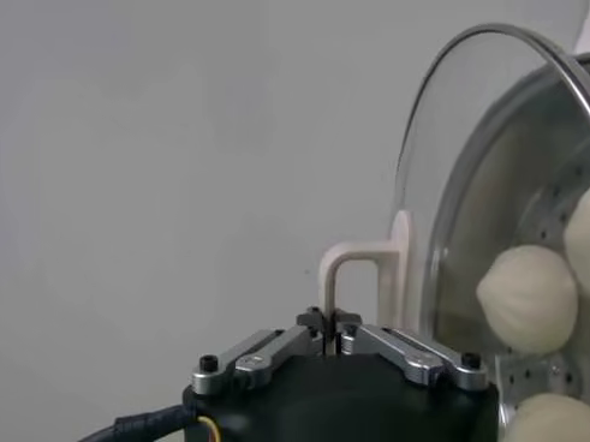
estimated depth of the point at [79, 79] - 52.4 centimetres
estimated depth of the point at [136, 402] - 59.8 centimetres
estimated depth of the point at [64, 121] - 53.5 centimetres
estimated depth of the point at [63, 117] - 53.5 centimetres
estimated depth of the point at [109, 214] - 55.2 centimetres
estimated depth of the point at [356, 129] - 51.4 centimetres
